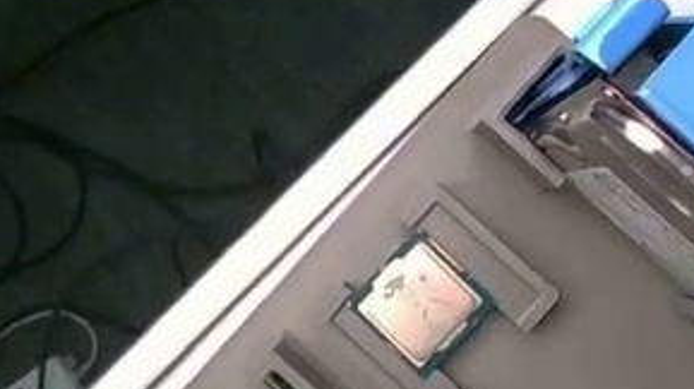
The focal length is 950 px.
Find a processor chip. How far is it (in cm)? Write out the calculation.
Pixel: (419, 301)
Opposite edges: (384, 266), (457, 339)
Apparent span = sqrt((457 - 384)**2 + (339 - 266)**2) = 103 px
Real span ~ 3.5 cm
Distance from the camera = focal length * real span / apparent span = 950 * 3.5 / 103 = 32.3 cm
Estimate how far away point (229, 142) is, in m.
1.153
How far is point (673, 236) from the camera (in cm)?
24.5
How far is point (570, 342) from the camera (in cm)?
33.2
